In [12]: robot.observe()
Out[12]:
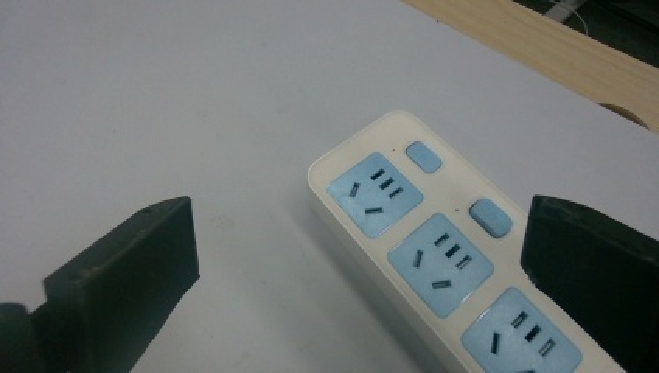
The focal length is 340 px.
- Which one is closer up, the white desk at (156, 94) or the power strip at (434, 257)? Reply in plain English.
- That's the power strip.
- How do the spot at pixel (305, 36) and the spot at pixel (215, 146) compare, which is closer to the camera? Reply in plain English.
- The spot at pixel (215, 146), it seems.
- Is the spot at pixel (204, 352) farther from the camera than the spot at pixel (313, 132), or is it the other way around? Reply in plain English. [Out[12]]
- The spot at pixel (313, 132).
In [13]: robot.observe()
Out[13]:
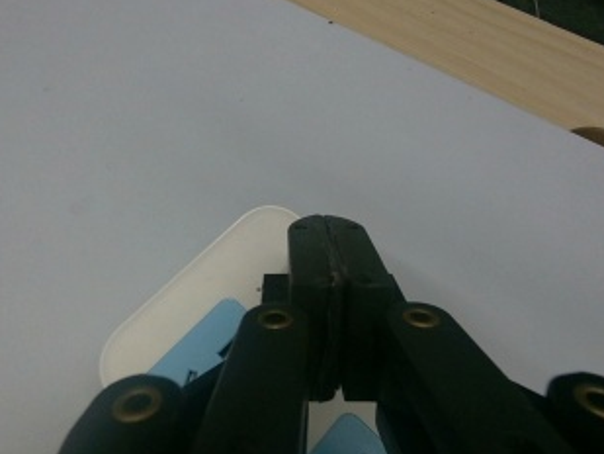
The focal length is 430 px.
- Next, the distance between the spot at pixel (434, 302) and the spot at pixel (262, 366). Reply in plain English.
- Estimated: 0.099 m.
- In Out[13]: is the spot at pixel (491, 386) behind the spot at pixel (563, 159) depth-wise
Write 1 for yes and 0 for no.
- 0
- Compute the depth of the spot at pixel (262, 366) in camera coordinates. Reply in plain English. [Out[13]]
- Roughly 0.061 m.
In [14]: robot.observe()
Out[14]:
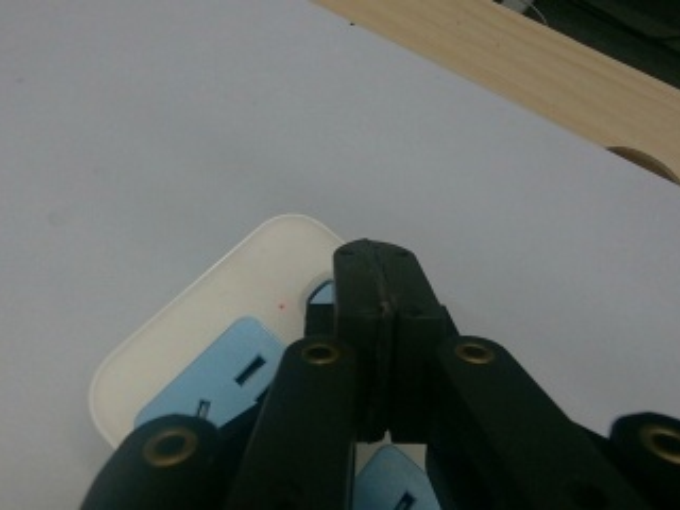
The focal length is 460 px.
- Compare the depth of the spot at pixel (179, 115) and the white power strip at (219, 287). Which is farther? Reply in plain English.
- The spot at pixel (179, 115) lies farther out.
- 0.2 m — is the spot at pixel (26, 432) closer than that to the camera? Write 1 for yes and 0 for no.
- 1
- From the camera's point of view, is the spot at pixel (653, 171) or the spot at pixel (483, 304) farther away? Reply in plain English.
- The spot at pixel (653, 171).
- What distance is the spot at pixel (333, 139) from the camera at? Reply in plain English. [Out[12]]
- Close to 0.208 m.
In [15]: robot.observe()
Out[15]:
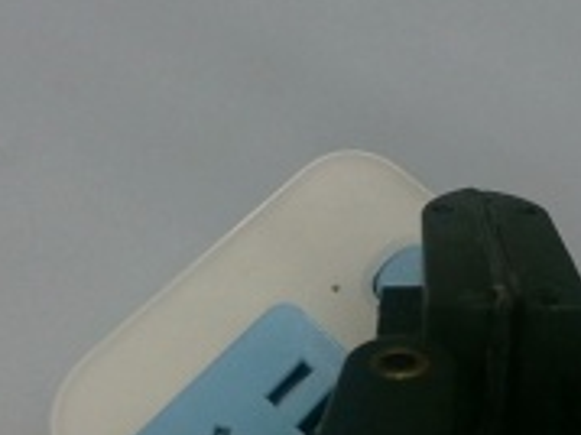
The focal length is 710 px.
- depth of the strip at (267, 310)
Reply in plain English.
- Its depth is about 0.108 m.
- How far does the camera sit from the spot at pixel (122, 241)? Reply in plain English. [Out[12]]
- About 0.067 m.
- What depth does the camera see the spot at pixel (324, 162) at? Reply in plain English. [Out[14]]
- Approximately 0.166 m.
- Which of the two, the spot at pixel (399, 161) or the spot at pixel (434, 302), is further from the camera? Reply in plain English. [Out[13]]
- I'd go with the spot at pixel (399, 161).
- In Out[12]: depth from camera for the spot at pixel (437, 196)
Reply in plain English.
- 0.155 m from the camera.
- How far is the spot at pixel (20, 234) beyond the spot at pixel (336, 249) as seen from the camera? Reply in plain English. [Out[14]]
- That's about 0.031 m.
